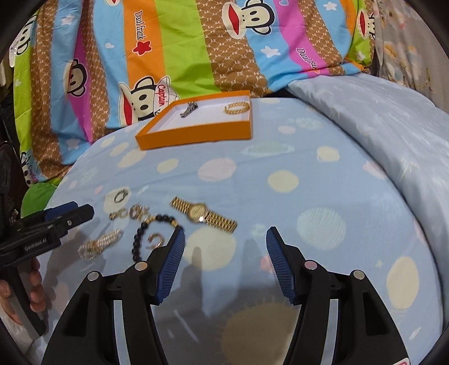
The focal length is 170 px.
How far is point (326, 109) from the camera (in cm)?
27.3
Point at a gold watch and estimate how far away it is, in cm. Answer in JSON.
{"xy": [197, 212], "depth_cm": 17.2}
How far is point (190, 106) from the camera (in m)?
0.40
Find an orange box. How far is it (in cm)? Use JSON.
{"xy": [237, 126], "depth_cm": 24.7}
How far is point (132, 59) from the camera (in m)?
0.40
